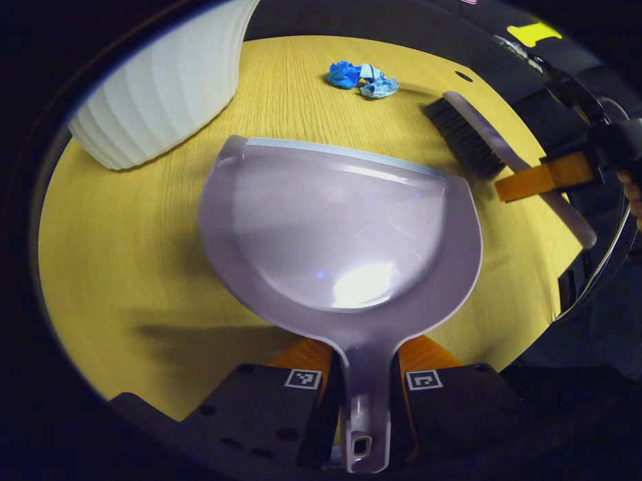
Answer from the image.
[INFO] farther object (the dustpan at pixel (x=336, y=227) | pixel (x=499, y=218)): Pixel (x=499, y=218)
